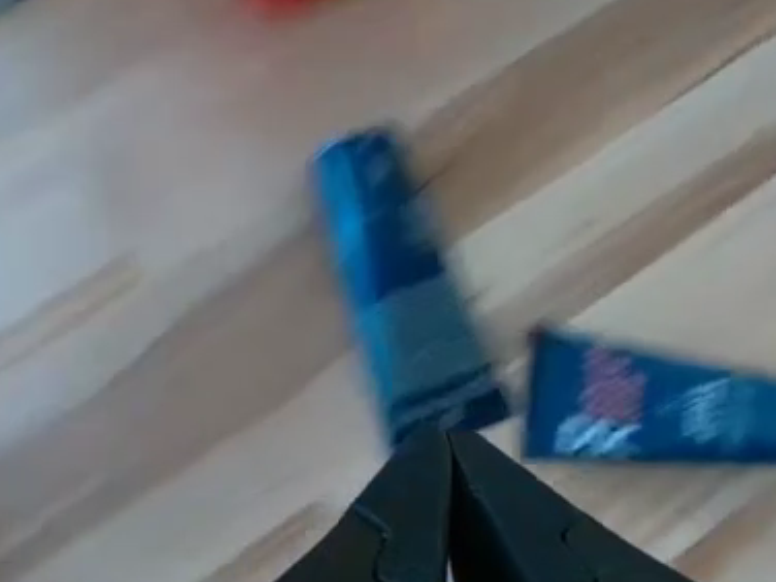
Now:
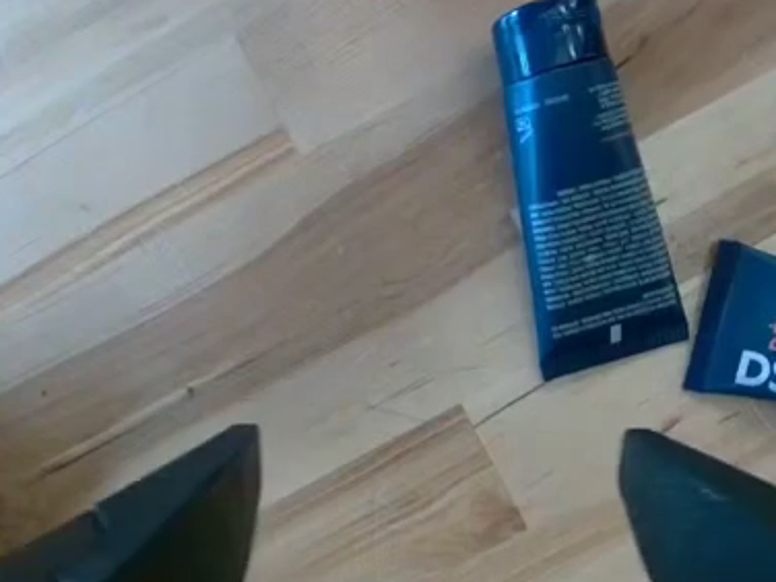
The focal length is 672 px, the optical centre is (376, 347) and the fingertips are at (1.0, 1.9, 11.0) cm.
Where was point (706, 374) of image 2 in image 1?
[541, 442]
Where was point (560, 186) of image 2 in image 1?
[384, 294]
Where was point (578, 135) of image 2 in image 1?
[392, 251]
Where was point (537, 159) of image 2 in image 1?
[364, 271]
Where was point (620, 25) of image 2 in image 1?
[427, 147]
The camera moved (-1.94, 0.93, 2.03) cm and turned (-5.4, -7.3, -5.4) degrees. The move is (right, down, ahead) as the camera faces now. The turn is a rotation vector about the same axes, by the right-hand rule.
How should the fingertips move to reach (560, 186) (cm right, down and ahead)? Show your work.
Match in image 1: (384, 294)
Lens distortion: small
Without the rotation = (384, 294) rotated by (5.4, 7.3, 5.4) degrees = (479, 234)
Shift in x = 479 - 560 = -81 px
Pixels from centre = 479 - 376 = 103 px
Depth = (focal length · move right - pixels from centre · move ahead) / shift = (672 · (-1.94) - 103 · 2.03) / (-81) = (-1303.68 - 209.09) / (-81) = -1512.77 / (-81) = 18.7 cm
Right of the camera = (x - centre x) · depth / focal length = (560 - 376) · 18.7 / 672 = 5.1 cm
Down from the camera = (y - centre y) · depth / focal length = (186 - 347) · 18.7 / 672 = -4.5 cm
Offset = (right, down, depth) - fingertips = (5.1, -4.5, 18.7) - (1.0, 1.9, 11.0) = (4.1, -6.4, 7.7) cm
Between the fingers? no
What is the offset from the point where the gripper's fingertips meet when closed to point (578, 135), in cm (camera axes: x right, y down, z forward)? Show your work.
Match in image 1: (392, 251)
Lens distortion: small
Without the rotation = (392, 251) rotated by (5.4, 7.3, 5.4) degrees = (492, 190)
Shift in x = 492 - 578 = -86 px
Pixels from centre = 492 - 376 = 116 px
Depth = (focal length · move right - pixels from centre · move ahead) / shift = (672 · (-1.94) - 116 · 2.03) / (-86) = (-1303.68 - 235.48) / (-86) = -1539.16 / (-86) = 17.9 cm
Right of the camera = (x - centre x) · depth / focal length = (578 - 376) · 17.9 / 672 = 5.4 cm
Down from the camera = (y - centre y) · depth / focal length = (135 - 347) · 17.9 / 672 = -5.6 cm
Offset = (right, down, depth) - fingertips = (5.4, -5.6, 17.9) - (1.0, 1.9, 11.0) = (4.4, -7.5, 6.9) cm
Between the fingers? no
